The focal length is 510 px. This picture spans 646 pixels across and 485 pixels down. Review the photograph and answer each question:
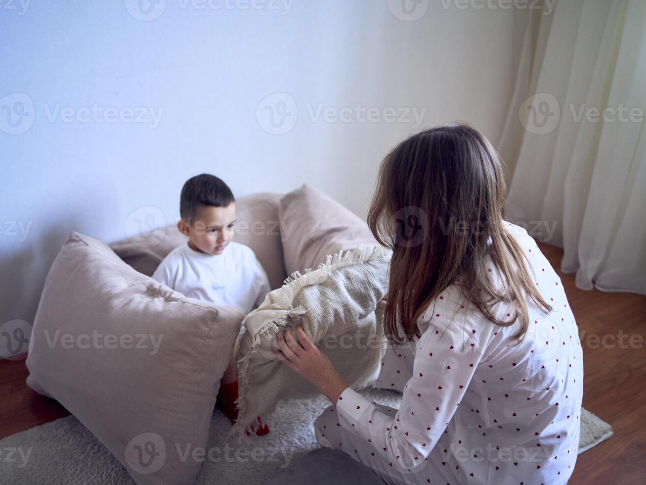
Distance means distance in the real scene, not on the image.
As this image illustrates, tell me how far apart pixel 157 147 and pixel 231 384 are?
2.70 feet

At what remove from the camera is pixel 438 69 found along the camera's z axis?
7.68 ft

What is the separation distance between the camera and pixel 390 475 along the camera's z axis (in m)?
1.16

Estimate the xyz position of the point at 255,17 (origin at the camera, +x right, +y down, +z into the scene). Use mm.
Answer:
(-233, -774, 1758)

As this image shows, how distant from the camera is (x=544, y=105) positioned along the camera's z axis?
2544mm

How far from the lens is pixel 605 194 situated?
2.21 meters

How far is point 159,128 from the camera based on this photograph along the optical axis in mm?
1695

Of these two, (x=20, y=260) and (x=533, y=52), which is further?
(x=533, y=52)

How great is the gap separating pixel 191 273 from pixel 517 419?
100 centimetres

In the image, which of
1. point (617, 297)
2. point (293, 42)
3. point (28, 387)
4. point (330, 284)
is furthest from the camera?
point (617, 297)

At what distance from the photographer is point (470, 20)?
2337mm

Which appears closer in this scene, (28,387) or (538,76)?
(28,387)

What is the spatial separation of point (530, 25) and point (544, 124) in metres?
0.48

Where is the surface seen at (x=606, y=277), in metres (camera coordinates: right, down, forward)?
(1.23, 0.15, 2.26)

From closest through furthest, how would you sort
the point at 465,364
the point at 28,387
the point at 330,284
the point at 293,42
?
the point at 465,364 < the point at 330,284 < the point at 28,387 < the point at 293,42

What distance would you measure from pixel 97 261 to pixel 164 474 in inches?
24.0

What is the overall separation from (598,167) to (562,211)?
0.38m

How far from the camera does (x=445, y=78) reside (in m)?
2.39

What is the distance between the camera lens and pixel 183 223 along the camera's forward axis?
1614 mm

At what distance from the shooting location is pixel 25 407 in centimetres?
150

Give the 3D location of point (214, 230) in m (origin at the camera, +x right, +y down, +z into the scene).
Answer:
(-0.34, -0.04, 1.58)

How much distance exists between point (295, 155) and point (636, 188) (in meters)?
1.38

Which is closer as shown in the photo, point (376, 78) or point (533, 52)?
point (376, 78)
